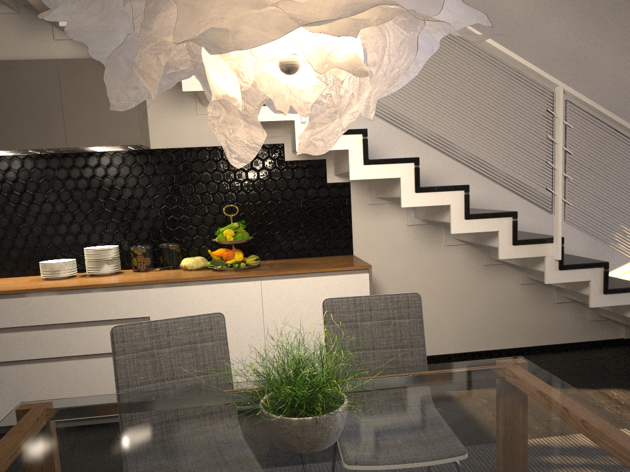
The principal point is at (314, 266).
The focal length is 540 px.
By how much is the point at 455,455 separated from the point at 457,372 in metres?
0.61

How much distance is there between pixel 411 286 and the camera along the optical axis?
162 inches

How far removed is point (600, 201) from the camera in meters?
3.21

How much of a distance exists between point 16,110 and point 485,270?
338 centimetres

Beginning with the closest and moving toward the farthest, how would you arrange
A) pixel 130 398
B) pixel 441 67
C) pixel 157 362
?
pixel 130 398, pixel 157 362, pixel 441 67

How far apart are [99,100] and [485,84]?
2288 mm

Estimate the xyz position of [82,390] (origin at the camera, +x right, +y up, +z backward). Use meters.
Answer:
(-1.41, -0.76, -3.31)

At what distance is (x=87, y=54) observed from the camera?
143 inches

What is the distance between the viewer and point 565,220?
3198mm

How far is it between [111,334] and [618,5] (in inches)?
166

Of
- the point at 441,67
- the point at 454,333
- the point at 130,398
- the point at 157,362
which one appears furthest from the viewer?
the point at 454,333

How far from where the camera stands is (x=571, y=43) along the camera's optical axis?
13.2 ft

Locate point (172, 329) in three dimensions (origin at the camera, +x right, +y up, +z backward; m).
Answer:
(-0.55, -0.24, -2.09)

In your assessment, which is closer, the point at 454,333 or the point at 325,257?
the point at 325,257

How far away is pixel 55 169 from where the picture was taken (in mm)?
3685

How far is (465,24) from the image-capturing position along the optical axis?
1.19 metres

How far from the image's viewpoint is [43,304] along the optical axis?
10.6 ft

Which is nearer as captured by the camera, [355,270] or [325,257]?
[355,270]

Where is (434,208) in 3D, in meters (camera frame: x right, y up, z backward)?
(0.79, 0.38, -3.58)

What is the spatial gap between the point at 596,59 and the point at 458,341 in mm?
2352

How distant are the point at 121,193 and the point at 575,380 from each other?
3.36 metres

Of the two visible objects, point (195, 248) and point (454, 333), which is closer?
point (195, 248)

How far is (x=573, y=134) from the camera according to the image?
314cm
